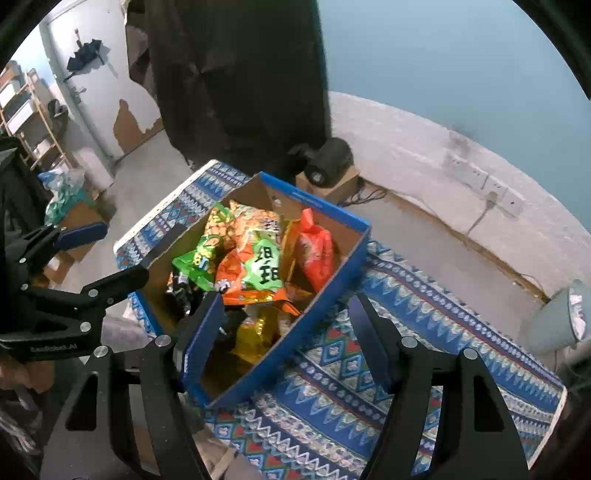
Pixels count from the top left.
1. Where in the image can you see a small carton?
(337, 190)
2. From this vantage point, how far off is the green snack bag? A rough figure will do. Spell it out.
Thirty-three centimetres.
